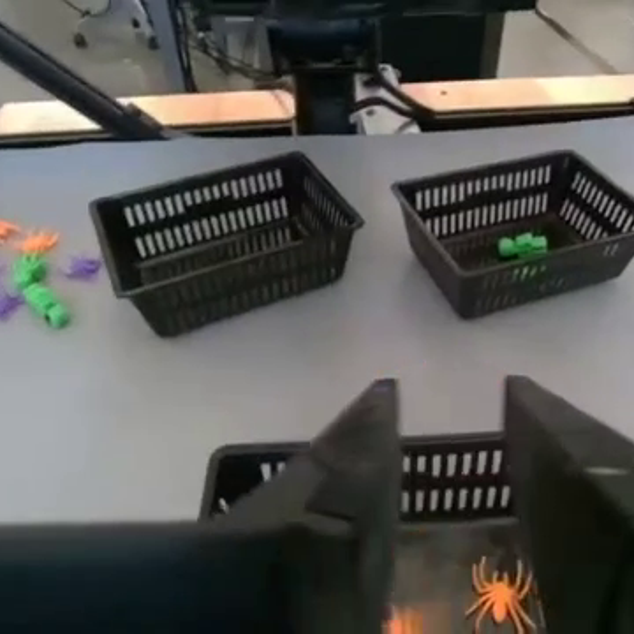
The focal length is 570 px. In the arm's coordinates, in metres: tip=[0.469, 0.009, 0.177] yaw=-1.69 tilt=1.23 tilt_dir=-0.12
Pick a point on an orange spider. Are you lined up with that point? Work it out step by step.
Orange spider: pixel (501, 596)
Where the gripper would land if lowered vertically: below the picture
Gap right in the picture ≈ 0.038 m
Gap up in the picture ≈ 0.038 m
Picture right, in the arm's axes = (cos(yaw), sin(yaw)) = (cos(-1.69), sin(-1.69)) = (-0.119, -0.993)
Picture up, in the arm's axes = (-sin(yaw), cos(yaw)) = (0.993, -0.119)
Move = gap right × picture right + gap up × picture up = 0.038 × (-0.119, -0.993) + 0.038 × (0.993, -0.119) = (0.033, -0.042) m
Goal = tip + move = (0.469, 0.009) + (0.033, -0.042) = (0.502, -0.033) m
Distance to move = √(0.033² + (-0.042)²) = 0.053 m
Lined up (within 0.02 m)? 0.053 ≥ 0.02, so no
